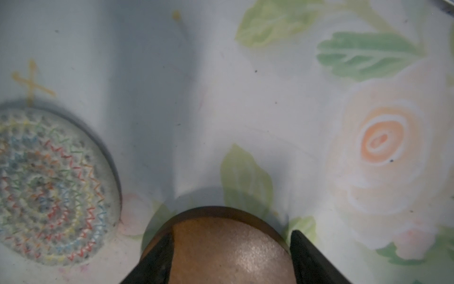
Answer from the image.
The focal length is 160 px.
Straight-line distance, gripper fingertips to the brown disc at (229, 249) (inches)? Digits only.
0.3
